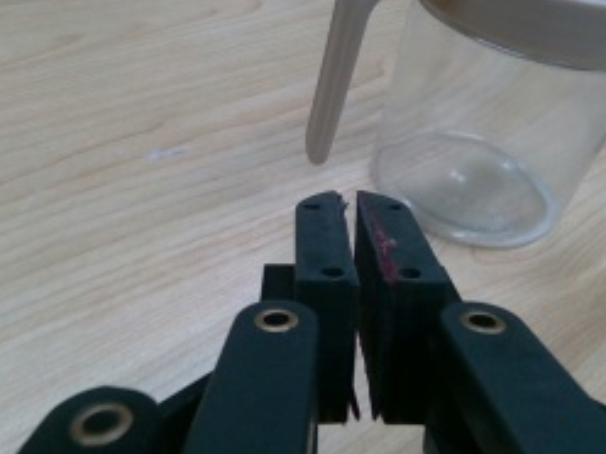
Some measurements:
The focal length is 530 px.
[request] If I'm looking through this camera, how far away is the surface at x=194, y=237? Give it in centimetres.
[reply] 18.4
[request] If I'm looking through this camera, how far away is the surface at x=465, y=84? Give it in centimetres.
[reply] 16.2
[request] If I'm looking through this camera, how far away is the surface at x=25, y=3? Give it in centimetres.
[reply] 29.5
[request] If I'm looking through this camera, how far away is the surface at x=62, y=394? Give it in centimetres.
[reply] 13.9
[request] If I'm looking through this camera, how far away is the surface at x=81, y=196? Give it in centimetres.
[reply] 19.1
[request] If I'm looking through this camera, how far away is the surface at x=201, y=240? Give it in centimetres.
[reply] 18.3
